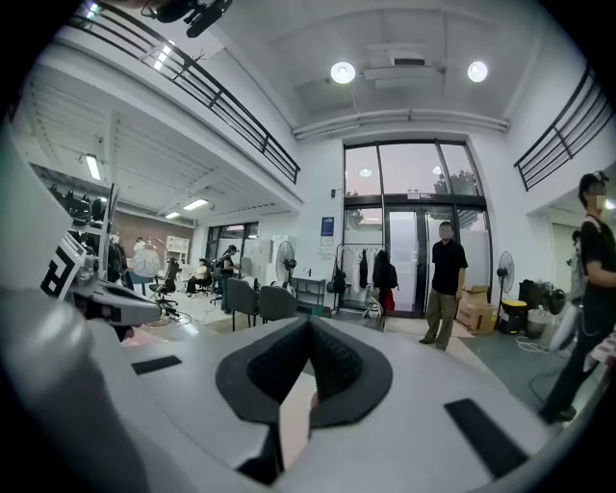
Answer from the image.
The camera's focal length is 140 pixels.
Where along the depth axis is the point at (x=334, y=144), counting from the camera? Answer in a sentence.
It's roughly 11.5 feet from the lens.
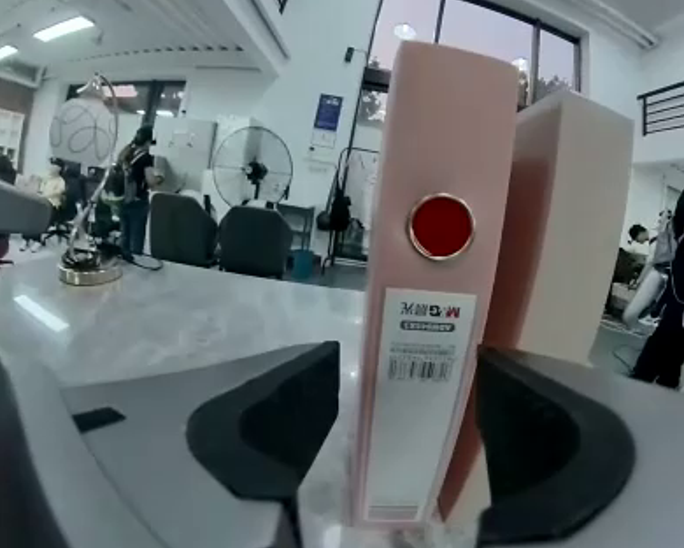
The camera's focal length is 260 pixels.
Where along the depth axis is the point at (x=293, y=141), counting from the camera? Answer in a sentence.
It's roughly 10.0 feet from the lens.
